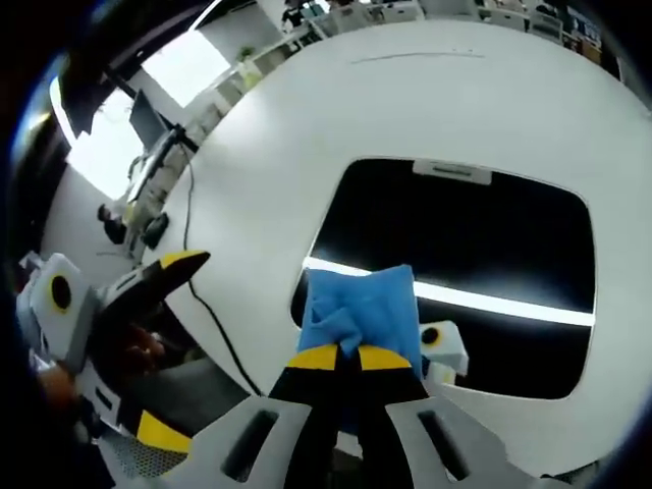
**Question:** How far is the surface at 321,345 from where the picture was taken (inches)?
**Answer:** 4 inches

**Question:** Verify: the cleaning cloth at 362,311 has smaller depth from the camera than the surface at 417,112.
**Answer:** yes

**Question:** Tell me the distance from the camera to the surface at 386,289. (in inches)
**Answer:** 5 inches

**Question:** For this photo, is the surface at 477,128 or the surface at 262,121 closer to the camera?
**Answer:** the surface at 477,128

